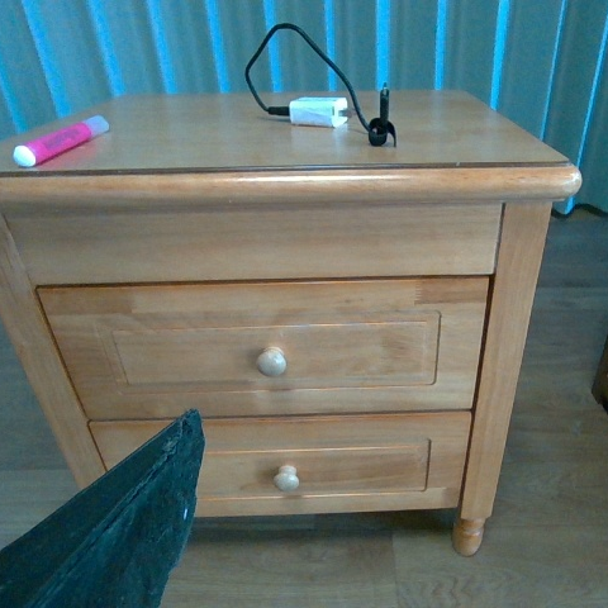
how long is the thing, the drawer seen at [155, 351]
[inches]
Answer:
14.5 in.
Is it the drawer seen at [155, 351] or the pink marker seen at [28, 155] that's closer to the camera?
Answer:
The pink marker.
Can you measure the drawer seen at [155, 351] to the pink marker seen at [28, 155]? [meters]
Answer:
0.180 m.
